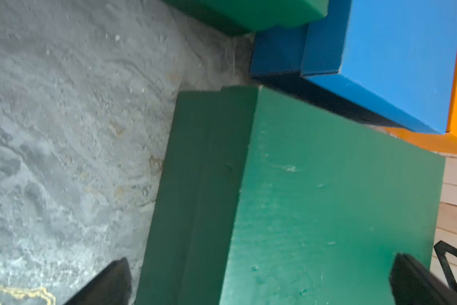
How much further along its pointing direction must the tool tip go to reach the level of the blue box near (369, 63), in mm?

Roughly 156 mm

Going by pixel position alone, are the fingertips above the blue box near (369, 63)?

No

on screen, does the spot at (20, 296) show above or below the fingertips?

Below

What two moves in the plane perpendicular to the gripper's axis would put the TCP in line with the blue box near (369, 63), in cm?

8.9 cm to the right and 2.2 cm up

